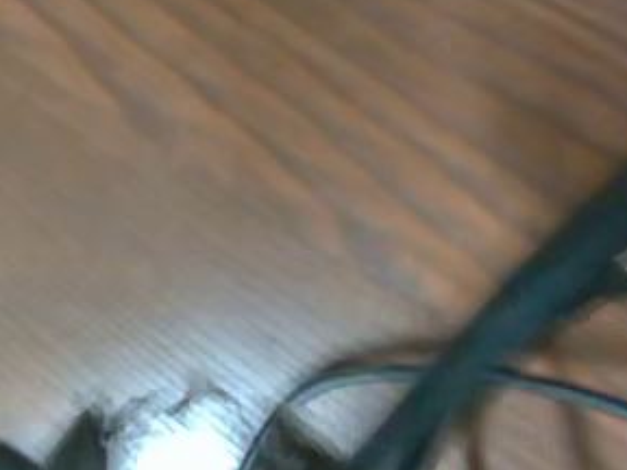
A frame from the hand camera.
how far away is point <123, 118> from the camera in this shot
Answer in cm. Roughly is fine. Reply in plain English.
Depth: 23cm.
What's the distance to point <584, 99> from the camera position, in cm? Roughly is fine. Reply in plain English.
Its depth is about 21cm.
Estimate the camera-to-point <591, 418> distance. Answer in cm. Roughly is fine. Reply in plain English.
Roughly 21cm.
